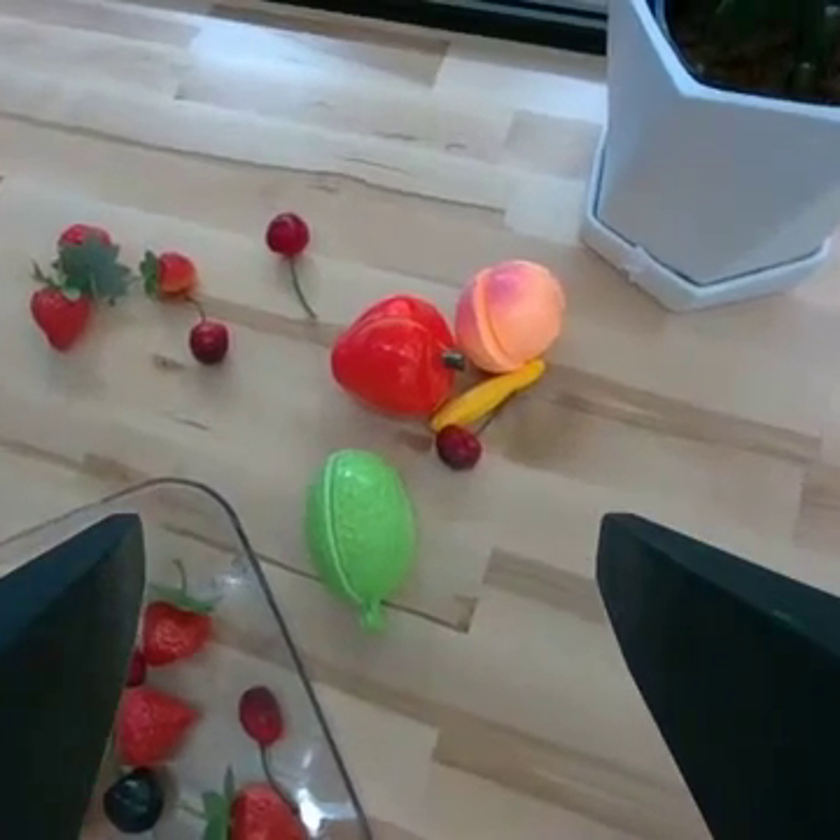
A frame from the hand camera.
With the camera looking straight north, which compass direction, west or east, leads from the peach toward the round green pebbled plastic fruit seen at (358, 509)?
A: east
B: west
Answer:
B
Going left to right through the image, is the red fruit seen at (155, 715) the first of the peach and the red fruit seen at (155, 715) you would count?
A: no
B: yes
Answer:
B
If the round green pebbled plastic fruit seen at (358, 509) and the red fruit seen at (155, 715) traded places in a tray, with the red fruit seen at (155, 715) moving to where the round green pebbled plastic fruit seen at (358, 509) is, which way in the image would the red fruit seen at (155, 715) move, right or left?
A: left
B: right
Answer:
B
